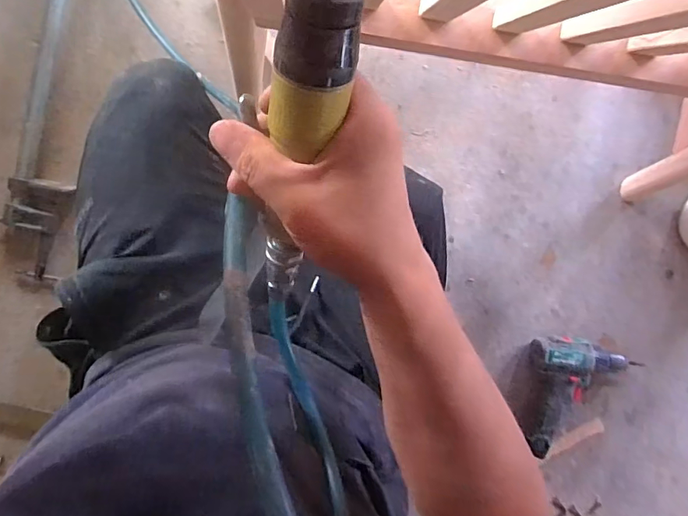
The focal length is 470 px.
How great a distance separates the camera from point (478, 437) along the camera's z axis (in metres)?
0.301

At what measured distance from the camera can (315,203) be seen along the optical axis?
241 millimetres

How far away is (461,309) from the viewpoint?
0.842 metres

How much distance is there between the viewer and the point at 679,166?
2.325 ft

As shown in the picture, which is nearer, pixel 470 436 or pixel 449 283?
pixel 470 436

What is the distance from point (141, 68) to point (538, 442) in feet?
2.757

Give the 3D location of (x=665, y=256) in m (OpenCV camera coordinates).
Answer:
(0.568, -0.006, 0.858)

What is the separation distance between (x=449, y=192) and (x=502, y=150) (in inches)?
4.67

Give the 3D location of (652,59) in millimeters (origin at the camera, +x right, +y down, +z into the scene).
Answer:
(286, -185, 434)

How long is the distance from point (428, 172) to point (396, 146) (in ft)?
1.858

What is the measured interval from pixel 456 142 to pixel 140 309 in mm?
568

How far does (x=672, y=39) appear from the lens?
0.382m

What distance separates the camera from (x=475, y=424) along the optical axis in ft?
0.981

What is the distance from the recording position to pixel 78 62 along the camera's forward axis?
2.373ft

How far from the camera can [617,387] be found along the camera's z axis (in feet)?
2.863

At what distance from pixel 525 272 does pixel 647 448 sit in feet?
1.293

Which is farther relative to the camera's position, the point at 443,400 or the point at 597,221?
the point at 597,221

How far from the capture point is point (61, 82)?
0.719 metres

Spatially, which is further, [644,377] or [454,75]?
[644,377]

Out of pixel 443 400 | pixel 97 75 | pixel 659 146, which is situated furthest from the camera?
pixel 659 146

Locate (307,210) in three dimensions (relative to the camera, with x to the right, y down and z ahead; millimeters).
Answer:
(-19, -25, 242)

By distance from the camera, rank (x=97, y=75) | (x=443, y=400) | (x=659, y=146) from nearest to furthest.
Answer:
(x=443, y=400), (x=97, y=75), (x=659, y=146)

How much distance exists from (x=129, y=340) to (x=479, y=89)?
0.654m
